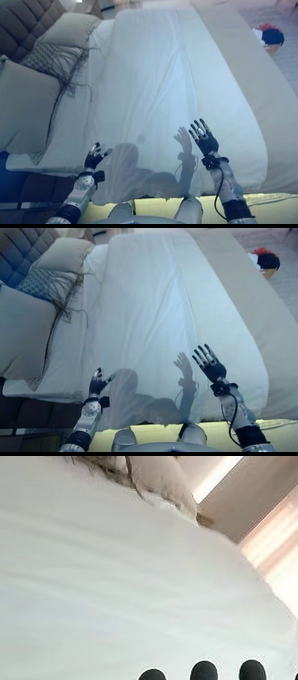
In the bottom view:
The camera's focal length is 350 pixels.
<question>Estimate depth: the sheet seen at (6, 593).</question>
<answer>15.1 in</answer>
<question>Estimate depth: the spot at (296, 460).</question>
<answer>105.4 in</answer>
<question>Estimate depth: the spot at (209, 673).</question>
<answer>5.3 in</answer>
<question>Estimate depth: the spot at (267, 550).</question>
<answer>117.6 in</answer>
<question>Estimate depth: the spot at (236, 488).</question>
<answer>117.3 in</answer>
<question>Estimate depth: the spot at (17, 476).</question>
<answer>23.3 in</answer>
